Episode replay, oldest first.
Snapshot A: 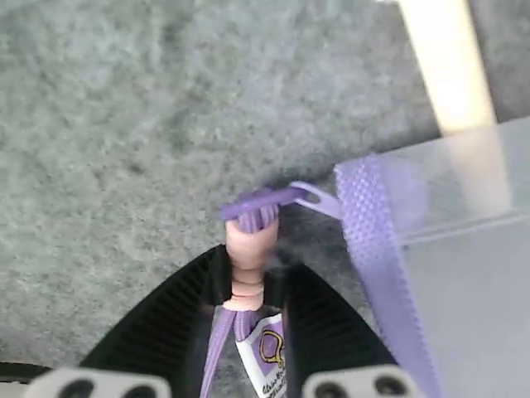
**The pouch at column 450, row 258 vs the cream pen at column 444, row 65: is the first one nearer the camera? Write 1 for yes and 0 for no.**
0

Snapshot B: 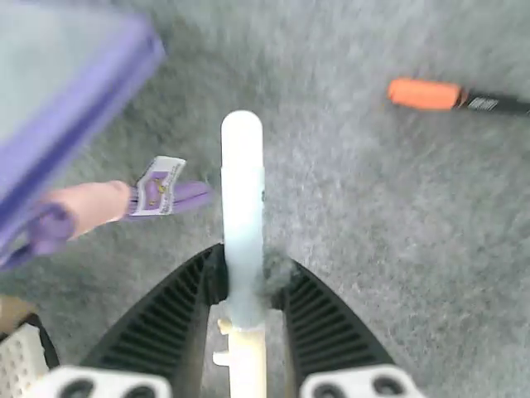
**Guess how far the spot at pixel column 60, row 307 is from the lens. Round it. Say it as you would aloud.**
twenty-seven centimetres

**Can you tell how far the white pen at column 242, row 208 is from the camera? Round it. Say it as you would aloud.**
eleven centimetres

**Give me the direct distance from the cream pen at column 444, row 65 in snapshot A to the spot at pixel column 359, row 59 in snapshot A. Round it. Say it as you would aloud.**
two centimetres

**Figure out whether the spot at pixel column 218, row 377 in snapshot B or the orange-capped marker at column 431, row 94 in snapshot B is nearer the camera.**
the orange-capped marker at column 431, row 94 in snapshot B

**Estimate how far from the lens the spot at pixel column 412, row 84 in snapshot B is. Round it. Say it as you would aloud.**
twenty-four centimetres

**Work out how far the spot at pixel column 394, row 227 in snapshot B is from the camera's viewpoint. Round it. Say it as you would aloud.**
twenty-six centimetres

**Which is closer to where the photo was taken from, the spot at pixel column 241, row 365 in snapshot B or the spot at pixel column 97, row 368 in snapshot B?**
the spot at pixel column 97, row 368 in snapshot B

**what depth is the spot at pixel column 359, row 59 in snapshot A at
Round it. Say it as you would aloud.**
ten centimetres

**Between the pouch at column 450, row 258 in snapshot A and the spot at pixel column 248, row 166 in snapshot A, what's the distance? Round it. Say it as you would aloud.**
seven centimetres

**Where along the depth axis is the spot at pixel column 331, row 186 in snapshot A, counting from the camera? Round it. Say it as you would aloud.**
eleven centimetres

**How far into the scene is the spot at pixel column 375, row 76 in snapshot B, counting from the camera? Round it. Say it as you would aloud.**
twenty-five centimetres

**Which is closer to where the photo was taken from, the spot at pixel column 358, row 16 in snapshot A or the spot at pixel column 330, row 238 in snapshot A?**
the spot at pixel column 358, row 16 in snapshot A

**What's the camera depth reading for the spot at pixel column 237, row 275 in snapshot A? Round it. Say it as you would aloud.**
twelve centimetres

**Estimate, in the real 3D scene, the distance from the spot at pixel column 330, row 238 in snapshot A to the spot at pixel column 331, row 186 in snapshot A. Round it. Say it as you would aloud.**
two centimetres

